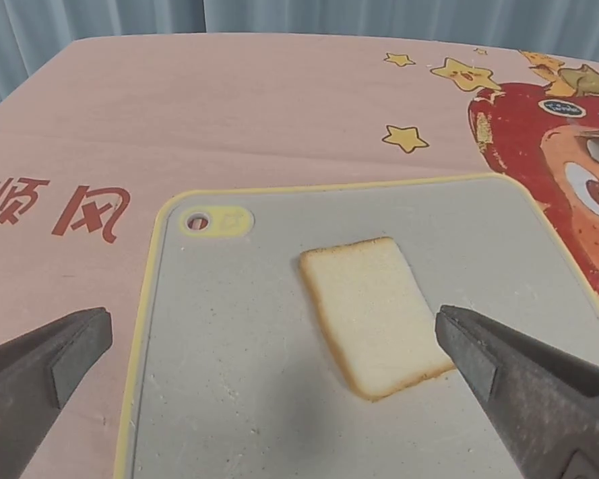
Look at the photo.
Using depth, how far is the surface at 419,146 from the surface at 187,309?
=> 21.3 cm.
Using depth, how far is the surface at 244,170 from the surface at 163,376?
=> 14.7 cm.
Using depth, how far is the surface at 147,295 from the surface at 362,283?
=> 11.1 cm.
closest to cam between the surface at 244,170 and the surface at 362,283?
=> The surface at 362,283.
